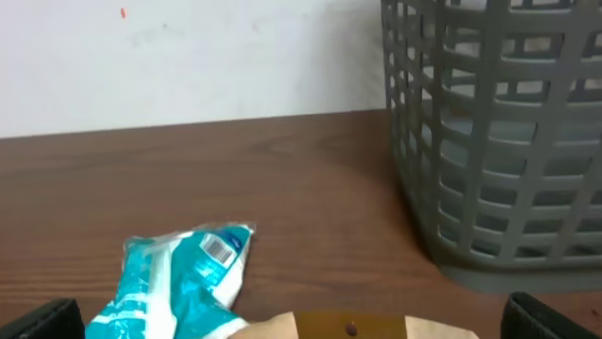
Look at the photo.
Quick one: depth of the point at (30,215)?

approximately 423 mm

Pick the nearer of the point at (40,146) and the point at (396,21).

the point at (396,21)

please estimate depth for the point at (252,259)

approximately 352 mm

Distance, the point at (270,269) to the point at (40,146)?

approximately 447 mm

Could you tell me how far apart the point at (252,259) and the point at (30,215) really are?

approximately 266 mm

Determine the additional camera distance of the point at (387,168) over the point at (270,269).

approximately 134 mm

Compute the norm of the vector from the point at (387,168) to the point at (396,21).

approximately 196 mm

